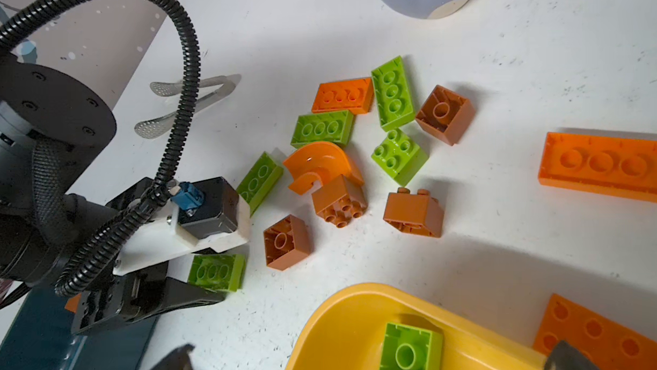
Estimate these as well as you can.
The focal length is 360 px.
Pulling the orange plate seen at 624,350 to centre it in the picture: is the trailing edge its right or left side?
right
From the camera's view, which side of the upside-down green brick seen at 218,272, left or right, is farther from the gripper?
left
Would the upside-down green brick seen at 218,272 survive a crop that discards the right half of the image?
yes
